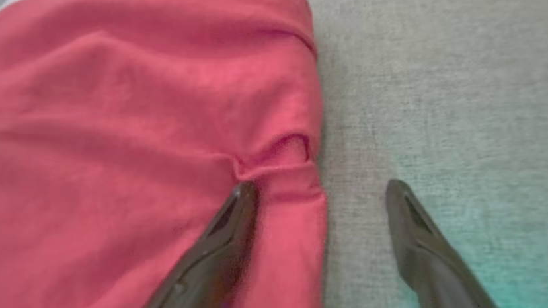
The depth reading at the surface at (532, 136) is 3.8 inches.
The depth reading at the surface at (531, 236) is 3.2 inches.
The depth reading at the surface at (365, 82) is 5.0 inches.
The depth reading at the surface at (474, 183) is 3.7 inches.
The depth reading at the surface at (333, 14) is 6.1 inches.
